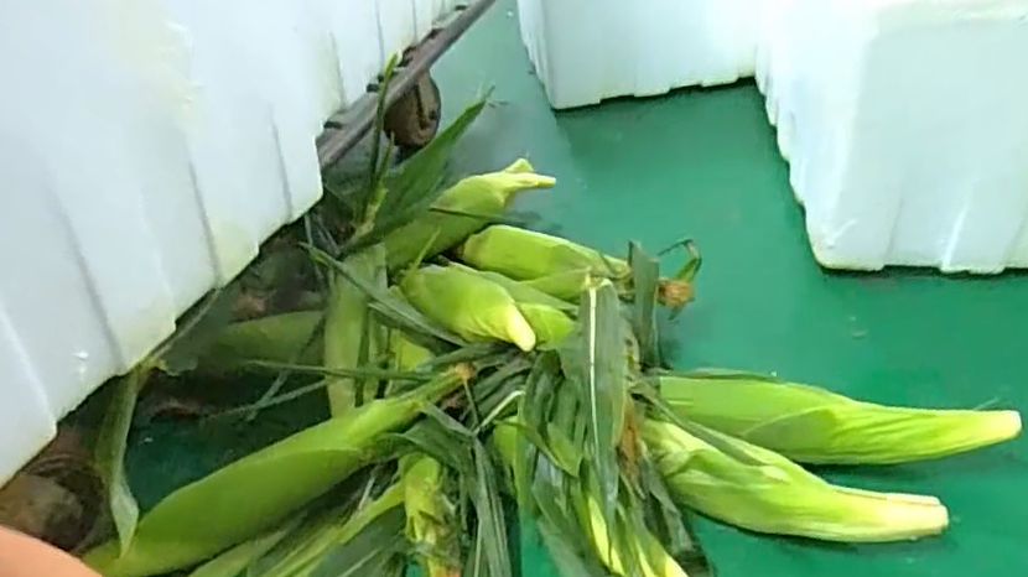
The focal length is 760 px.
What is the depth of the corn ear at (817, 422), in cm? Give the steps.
Edge pixels: (659, 390), (1012, 438)
True span ≈ 29.0 cm
Span in pixels = sqrt((1012 - 659)^2 + (438 - 390)^2) = 356 px
Distance from the camera = focal length * true span / span in pixels = 760 * 29.0 / 356 = 61.9 cm
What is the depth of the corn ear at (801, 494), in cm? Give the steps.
Edge pixels: (641, 436), (948, 527)
True span ≈ 24.0 cm
Span in pixels = sqrt((948 - 641)^2 + (527 - 436)^2) = 320 px
Distance from the camera = focal length * true span / span in pixels = 760 * 24.0 / 320 = 57.0 cm
